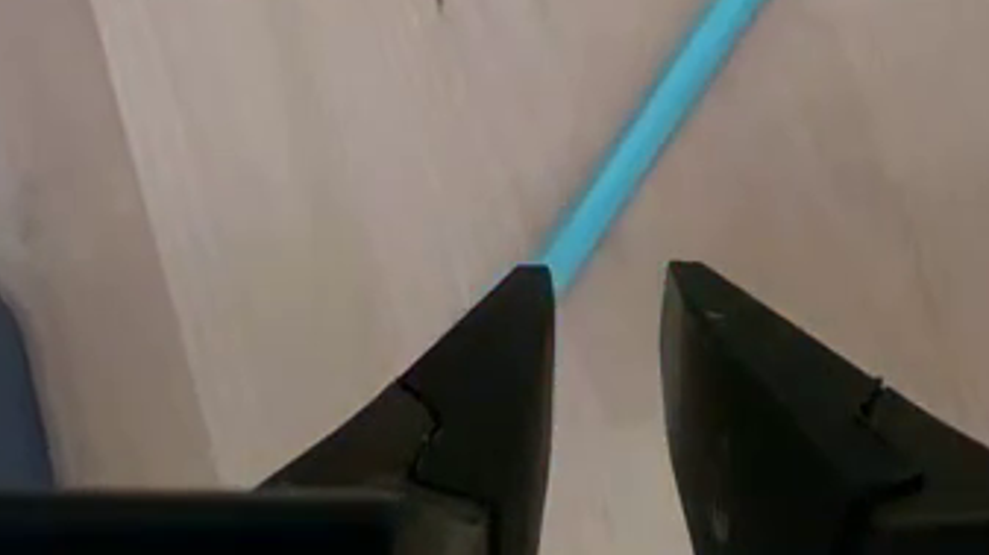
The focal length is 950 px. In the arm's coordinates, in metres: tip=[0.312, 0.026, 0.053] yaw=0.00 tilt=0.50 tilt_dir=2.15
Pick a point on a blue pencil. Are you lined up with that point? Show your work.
Blue pencil: at (623, 171)
Going straight down, the gripper lands at: (683, 270)
Gap right in the image ~ -0.010 m
Gap up in the image ~ 0.017 m
Image right, in the arm's axes = (cos(yaw), sin(yaw)) = (cos(0.00), sin(0.00)) = (1.000, 0.000)
Image up, in the arm's axes = (-sin(yaw), cos(yaw)) = (0.000, 1.000)
Move = gap right * image right + gap up * image up = -0.010 * (1.000, 0.000) + 0.017 * (0.000, 1.000) = (-0.010, 0.017) m
New position = tip + move = (0.312, 0.026) + (-0.010, 0.017) = (0.302, 0.043) m
Length of the move = sqrt((-0.010)**2 + 0.017**2) = 0.01972 m
Lined up (within 0.02 m)? 0.01972 < 0.02, so yes
